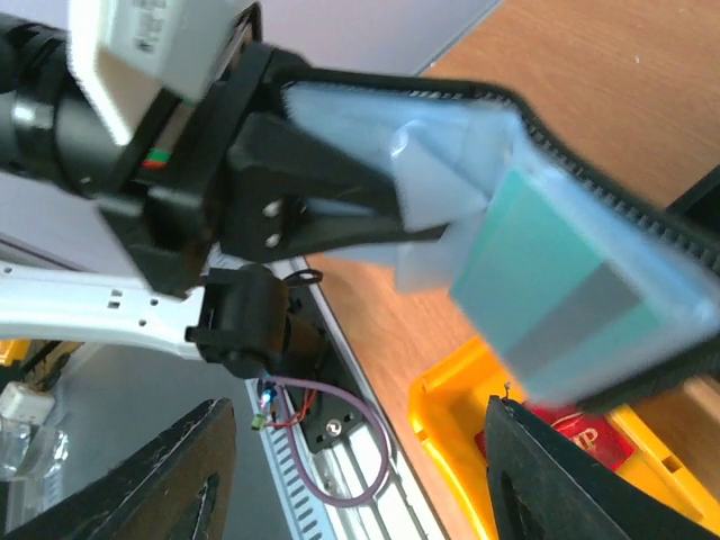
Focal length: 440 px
<question>Looking at the image, does the red card sit to the right of the end effector? Write 1 for yes and 0 for no.</question>
<answer>1</answer>
<question>In this picture, how far from the camera is the red card? A rough figure will do.</question>
<answer>306 millimetres</answer>
